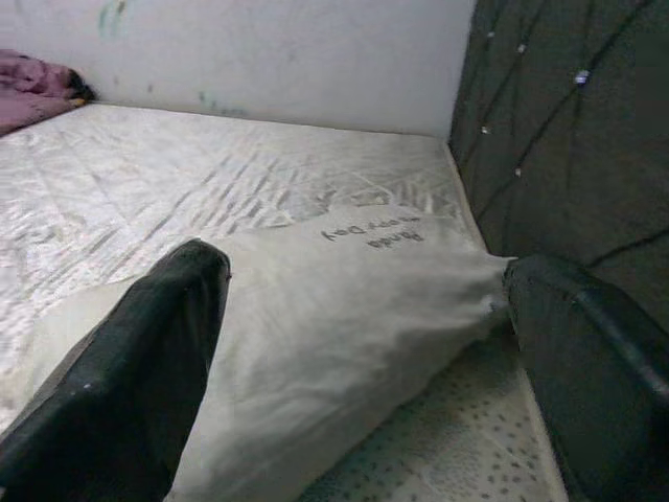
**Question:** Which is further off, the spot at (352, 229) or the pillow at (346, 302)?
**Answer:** spot at (352, 229)

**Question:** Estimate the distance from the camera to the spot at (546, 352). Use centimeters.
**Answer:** 8.5

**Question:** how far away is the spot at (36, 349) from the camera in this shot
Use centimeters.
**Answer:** 43.1

